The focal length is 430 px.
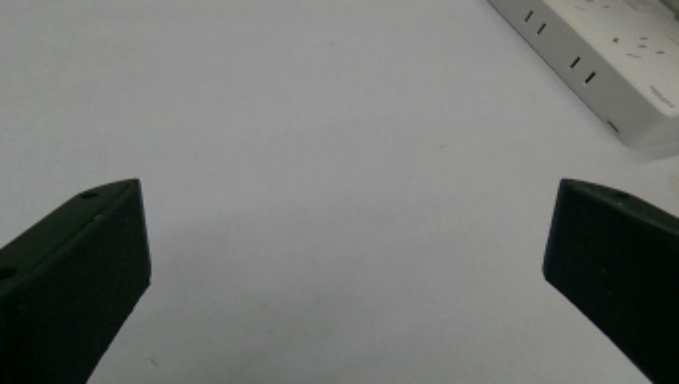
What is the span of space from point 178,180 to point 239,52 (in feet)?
0.265

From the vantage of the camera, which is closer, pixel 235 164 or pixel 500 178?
pixel 235 164

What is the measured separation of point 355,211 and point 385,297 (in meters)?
0.035

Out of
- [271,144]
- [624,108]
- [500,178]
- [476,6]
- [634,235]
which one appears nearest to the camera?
[634,235]

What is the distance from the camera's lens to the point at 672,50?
25.6 centimetres

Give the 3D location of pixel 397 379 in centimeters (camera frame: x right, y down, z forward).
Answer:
(1.8, 5.8, 13.4)

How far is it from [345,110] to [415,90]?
1.71 inches

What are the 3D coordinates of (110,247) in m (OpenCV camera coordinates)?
(-0.040, 0.010, 0.074)

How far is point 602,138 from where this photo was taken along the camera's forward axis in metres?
0.233

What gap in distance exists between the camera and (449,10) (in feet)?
0.904

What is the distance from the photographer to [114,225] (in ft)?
0.247

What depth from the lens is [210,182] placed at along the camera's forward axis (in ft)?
0.522

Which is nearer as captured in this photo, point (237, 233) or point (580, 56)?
point (237, 233)

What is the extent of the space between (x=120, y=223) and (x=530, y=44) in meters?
0.269

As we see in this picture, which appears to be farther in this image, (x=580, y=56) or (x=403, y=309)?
(x=580, y=56)

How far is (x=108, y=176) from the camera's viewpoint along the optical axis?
0.493 feet

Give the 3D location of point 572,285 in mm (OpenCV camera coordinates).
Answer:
(51, 20, 96)

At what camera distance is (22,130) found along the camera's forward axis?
153 mm

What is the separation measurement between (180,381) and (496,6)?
285mm

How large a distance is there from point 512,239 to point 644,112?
111 mm

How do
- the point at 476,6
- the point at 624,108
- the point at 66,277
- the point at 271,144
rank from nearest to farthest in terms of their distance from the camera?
the point at 66,277
the point at 271,144
the point at 624,108
the point at 476,6

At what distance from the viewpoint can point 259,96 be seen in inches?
7.54

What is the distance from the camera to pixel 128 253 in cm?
8.0
